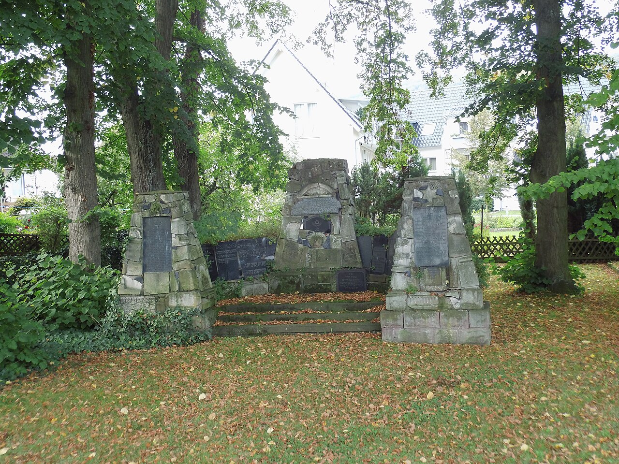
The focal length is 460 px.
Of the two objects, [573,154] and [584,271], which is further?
[573,154]

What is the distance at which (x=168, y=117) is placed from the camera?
28.9 ft

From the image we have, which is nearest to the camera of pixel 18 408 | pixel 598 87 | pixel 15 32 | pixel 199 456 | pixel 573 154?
pixel 199 456

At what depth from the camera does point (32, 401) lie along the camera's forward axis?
496 centimetres

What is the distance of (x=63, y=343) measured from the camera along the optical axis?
6637mm

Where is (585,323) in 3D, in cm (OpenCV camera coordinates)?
(443, 147, 739)

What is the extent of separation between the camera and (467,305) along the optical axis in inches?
258

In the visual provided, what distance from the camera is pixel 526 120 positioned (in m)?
11.0

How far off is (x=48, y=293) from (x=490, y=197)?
10.5m

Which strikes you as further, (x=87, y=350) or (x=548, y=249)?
(x=548, y=249)

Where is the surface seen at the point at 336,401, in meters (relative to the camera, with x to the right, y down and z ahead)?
(0.28, 1.79, 4.85)

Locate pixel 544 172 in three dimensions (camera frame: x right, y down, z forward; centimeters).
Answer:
(479, -122, 937)

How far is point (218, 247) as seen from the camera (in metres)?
9.12

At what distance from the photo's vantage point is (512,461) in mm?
3615

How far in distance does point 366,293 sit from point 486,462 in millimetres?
5224

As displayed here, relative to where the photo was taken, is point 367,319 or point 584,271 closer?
point 367,319

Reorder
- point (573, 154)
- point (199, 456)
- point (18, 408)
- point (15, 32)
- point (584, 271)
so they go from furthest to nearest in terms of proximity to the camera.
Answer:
point (573, 154) → point (584, 271) → point (15, 32) → point (18, 408) → point (199, 456)

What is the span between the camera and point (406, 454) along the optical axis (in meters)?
3.82

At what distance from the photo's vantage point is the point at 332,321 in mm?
7527

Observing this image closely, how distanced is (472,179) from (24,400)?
25.7 metres

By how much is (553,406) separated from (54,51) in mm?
9411

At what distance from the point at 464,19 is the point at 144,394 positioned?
9983 millimetres

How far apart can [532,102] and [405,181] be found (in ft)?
13.7
